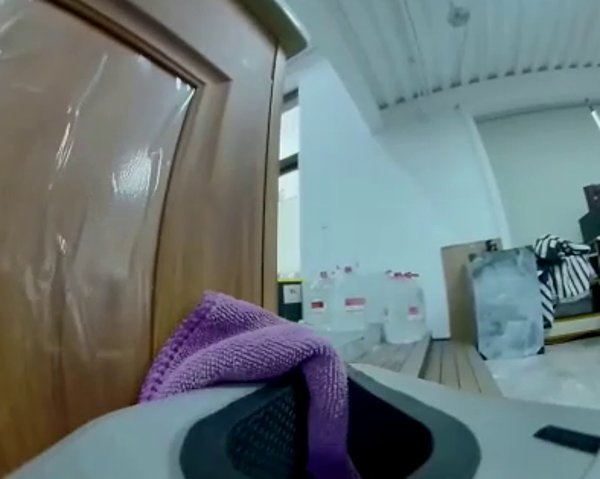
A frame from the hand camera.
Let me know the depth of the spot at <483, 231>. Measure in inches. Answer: 74.5 inches
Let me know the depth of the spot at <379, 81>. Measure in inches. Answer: 91.4 inches
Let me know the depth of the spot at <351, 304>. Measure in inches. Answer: 66.4 inches
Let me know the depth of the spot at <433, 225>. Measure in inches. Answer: 86.4 inches
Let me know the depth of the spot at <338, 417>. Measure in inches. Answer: 2.9 inches
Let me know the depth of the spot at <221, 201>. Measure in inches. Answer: 4.2 inches
